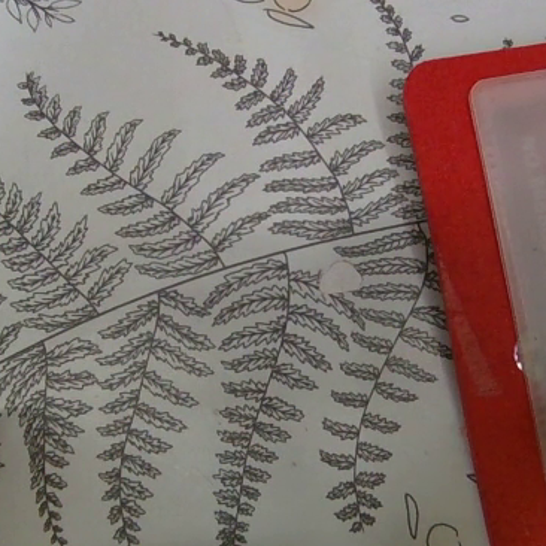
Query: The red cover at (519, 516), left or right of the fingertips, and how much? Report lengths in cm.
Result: 4.1 centimeters to the right
